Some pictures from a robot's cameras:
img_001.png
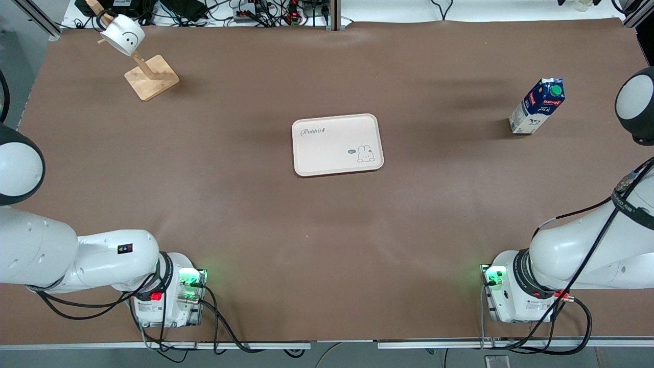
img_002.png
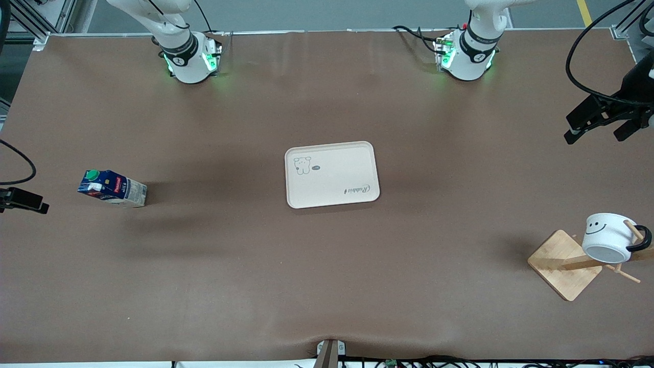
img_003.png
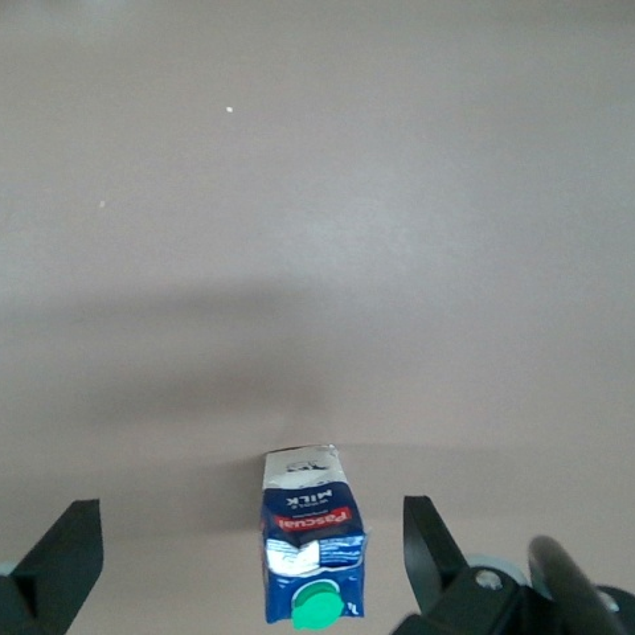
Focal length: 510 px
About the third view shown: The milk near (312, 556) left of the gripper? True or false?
false
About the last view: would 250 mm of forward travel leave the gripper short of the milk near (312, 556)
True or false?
false
